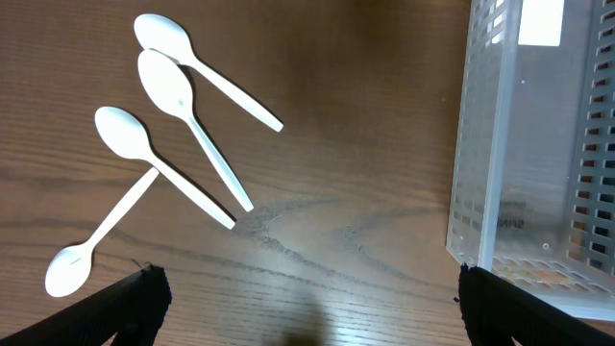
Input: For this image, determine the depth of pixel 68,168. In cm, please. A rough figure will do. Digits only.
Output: 30
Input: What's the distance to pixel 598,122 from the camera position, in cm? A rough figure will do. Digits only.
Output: 26
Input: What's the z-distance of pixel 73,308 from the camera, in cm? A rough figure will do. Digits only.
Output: 7
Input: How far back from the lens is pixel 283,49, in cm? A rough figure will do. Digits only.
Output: 28
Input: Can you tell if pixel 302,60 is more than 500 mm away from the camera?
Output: no
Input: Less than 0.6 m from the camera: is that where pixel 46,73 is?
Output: yes
